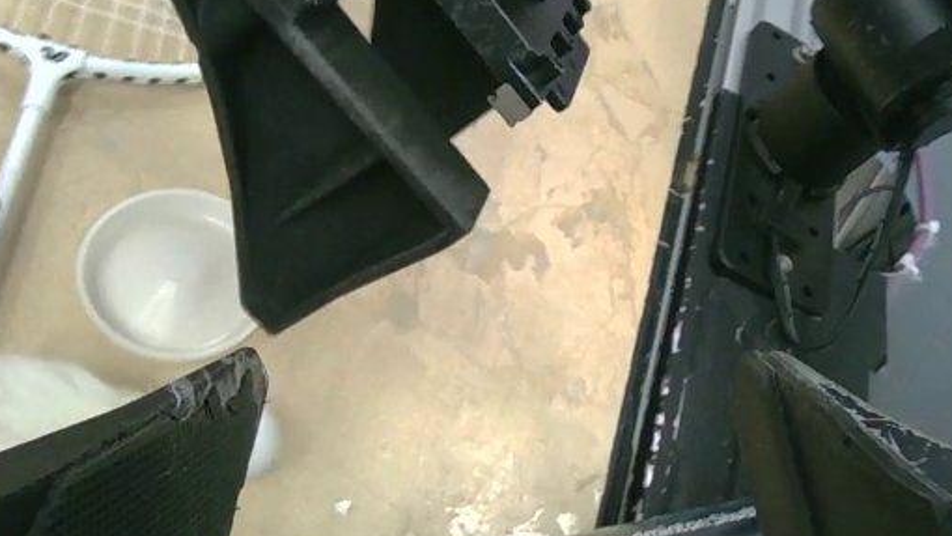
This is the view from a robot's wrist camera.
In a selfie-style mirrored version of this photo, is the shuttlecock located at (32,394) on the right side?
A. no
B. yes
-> B.
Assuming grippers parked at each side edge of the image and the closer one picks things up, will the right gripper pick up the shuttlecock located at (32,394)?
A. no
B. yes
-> A.
